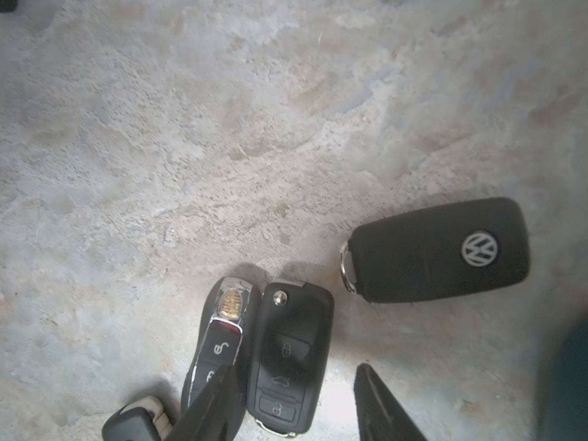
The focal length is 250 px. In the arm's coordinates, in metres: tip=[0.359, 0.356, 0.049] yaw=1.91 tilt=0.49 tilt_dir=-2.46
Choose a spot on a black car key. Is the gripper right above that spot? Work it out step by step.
Black car key: pixel (293, 328)
Spot straight below the gripper: (303, 349)
Error right in the picture ≈ -0.005 m
Error up in the picture ≈ 0.008 m
Picture right, in the arm's axes = (cos(yaw), sin(yaw)) = (cos(1.91), sin(1.91)) = (-0.333, 0.943)
Picture up, in the arm's axes = (-sin(yaw), cos(yaw)) = (-0.943, -0.333)
Move = error right × picture right + error up × picture up = -0.005 × (-0.333, 0.943) + 0.008 × (-0.943, -0.333) = (-0.006, -0.007) m
New position = tip + move = (0.359, 0.356) + (-0.006, -0.007) = (0.353, 0.349) m
Distance to move = √((-0.006)² + (-0.007)²) = 0.009 m
Lined up (within 0.02 m)? 0.009 < 0.02, so yes
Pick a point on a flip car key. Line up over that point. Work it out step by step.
Flip car key: pixel (449, 250)
Spot straight below the gripper: (303, 349)
Error right in the picture ≈ 0.058 m
Error up in the picture ≈ 0.043 m
Picture right, in the arm's axes = (cos(yaw), sin(yaw)) = (cos(1.91), sin(1.91)) = (-0.333, 0.943)
Picture up, in the arm's axes = (-sin(yaw), cos(yaw)) = (-0.943, -0.333)
Move = error right × picture right + error up × picture up = 0.058 × (-0.333, 0.943) + 0.043 × (-0.943, -0.333) = (-0.060, 0.040) m
New position = tip + move = (0.359, 0.356) + (-0.060, 0.040) = (0.299, 0.396) m
Distance to move = √((-0.060)² + 0.040²) = 0.072 m
Already lined up (within 0.02 m)? 0.072 ≥ 0.02, so no
